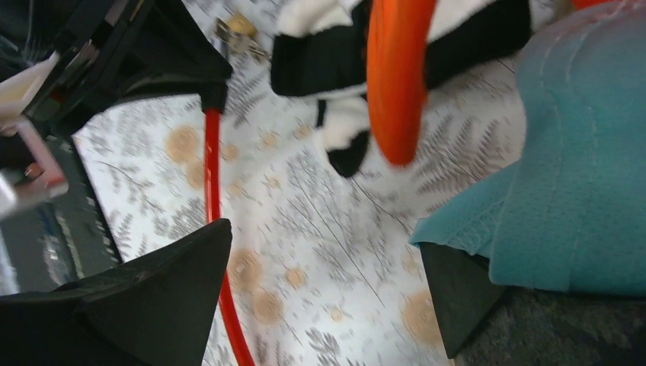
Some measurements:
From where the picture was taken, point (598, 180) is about six centimetres away.
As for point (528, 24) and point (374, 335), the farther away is point (374, 335).
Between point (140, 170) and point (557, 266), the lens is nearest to point (557, 266).
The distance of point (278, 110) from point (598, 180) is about twenty-nine centimetres.
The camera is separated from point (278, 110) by thirty-three centimetres.
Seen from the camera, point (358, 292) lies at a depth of twenty-eight centimetres.
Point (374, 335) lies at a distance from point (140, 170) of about twenty-nine centimetres.
